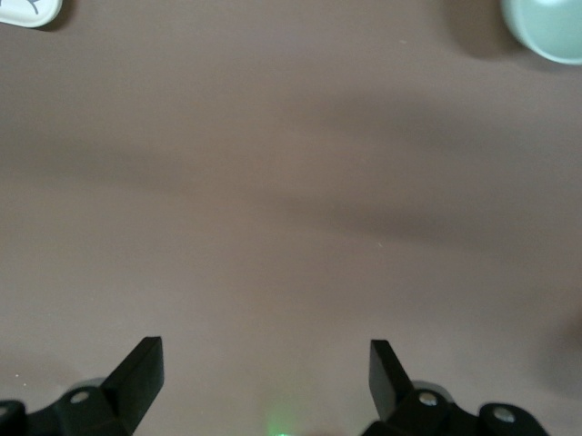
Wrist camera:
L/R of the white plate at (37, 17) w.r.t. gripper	Left.
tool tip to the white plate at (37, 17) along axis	16.1 centimeters.
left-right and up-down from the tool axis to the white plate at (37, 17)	Left 20.5 centimeters and up 21.4 centimeters.
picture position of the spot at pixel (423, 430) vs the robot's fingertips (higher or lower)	Lower.
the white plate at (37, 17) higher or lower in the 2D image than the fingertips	Higher.
